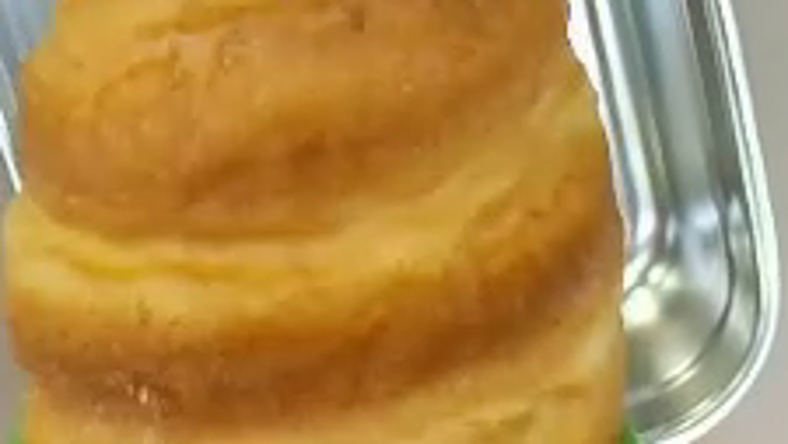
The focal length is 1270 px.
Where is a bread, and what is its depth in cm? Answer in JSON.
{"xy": [313, 228], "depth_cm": 10.1}
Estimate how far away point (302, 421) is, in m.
0.10
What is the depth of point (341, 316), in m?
0.10
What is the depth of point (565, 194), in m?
0.11
